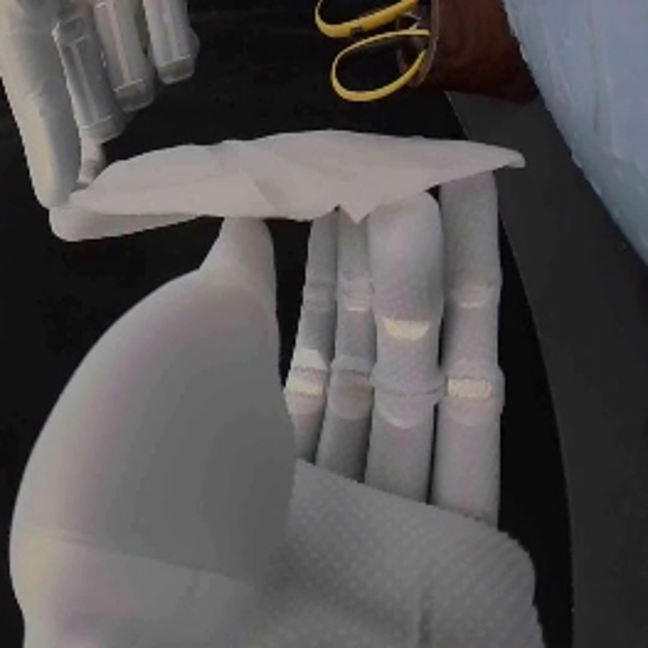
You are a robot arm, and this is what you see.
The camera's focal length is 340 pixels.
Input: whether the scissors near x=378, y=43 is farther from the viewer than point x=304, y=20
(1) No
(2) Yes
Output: (1) No
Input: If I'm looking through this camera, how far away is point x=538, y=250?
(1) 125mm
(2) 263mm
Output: (2) 263mm
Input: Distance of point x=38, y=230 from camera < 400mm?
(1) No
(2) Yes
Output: (1) No
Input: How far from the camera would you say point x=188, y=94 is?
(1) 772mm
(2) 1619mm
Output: (1) 772mm
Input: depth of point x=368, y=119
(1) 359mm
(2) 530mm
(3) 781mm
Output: (3) 781mm
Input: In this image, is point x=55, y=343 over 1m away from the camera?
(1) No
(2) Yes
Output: (1) No
